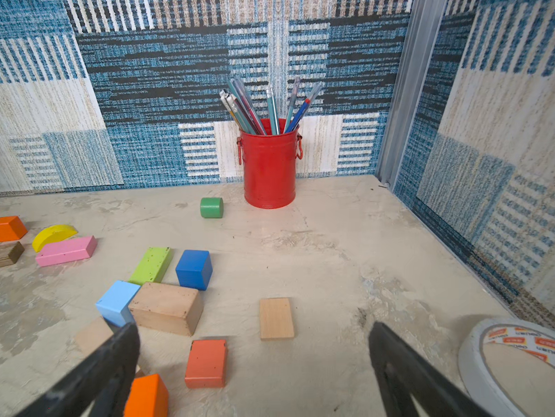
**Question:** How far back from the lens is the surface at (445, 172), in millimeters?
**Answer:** about 389 mm

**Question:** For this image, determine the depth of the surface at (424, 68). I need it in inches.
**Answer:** about 16.2 in

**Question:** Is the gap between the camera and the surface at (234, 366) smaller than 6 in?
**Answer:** no

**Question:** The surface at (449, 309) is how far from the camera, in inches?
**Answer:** about 10.1 in

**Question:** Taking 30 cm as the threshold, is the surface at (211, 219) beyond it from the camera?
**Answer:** yes

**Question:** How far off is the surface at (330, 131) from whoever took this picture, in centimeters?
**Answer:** about 48.1 cm

